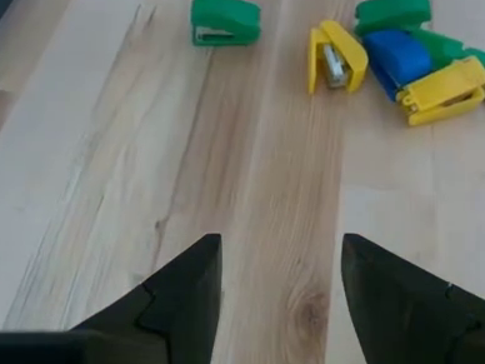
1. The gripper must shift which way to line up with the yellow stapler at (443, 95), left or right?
right
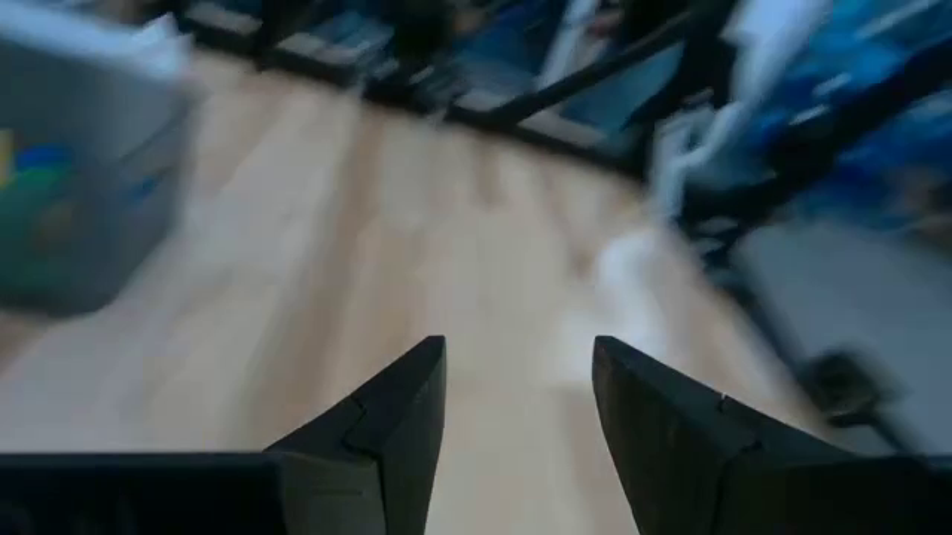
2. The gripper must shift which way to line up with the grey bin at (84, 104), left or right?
left
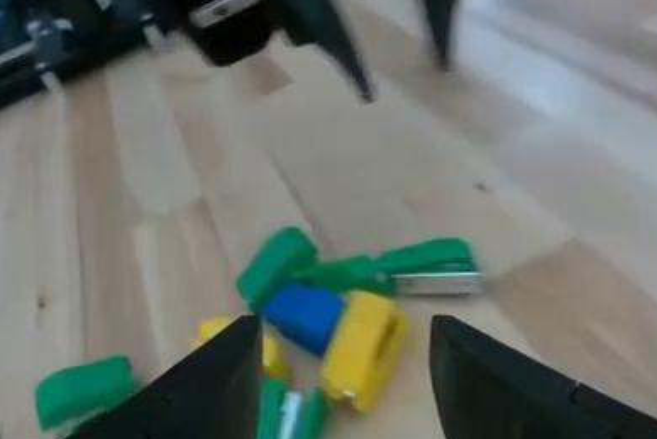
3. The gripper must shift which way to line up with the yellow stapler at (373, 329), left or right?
right
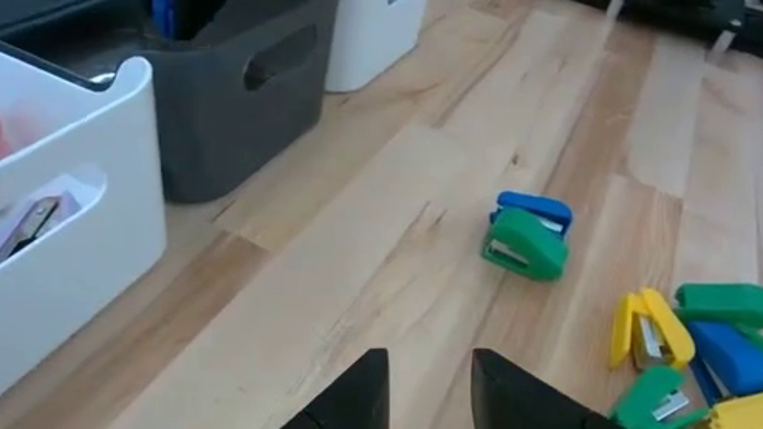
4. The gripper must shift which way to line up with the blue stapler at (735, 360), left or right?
right
